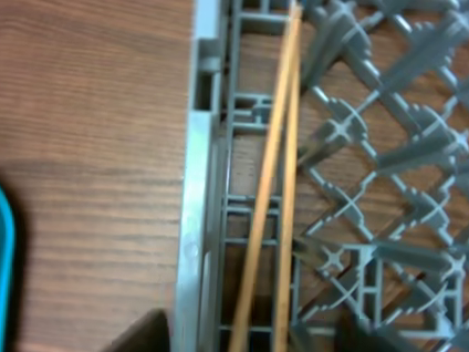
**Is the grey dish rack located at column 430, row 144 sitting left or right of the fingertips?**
Right.

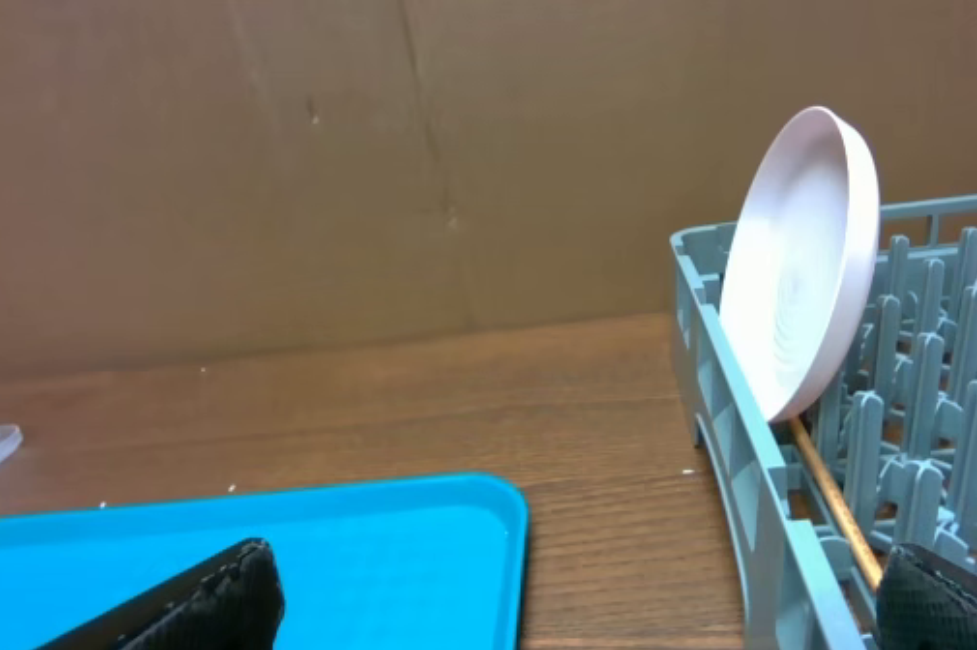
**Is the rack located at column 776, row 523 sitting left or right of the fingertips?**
Right.

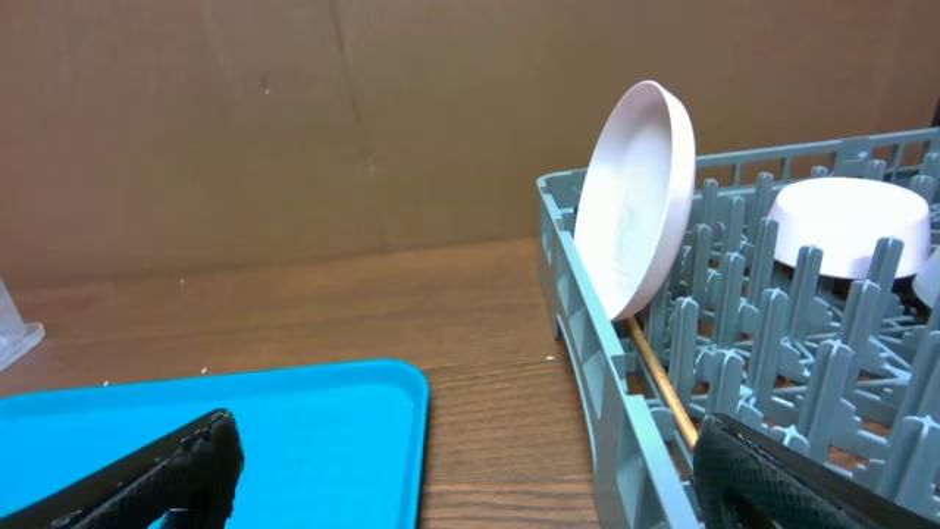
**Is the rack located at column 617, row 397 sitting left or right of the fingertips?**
Right.

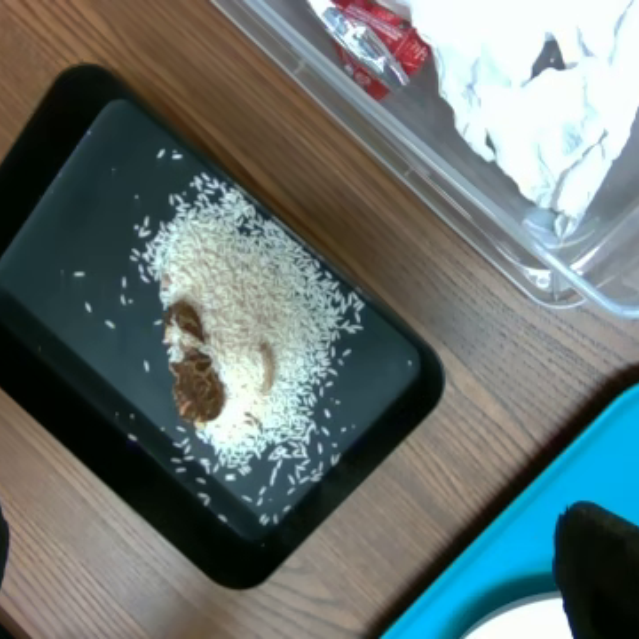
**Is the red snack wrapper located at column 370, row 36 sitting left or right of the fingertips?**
Right.

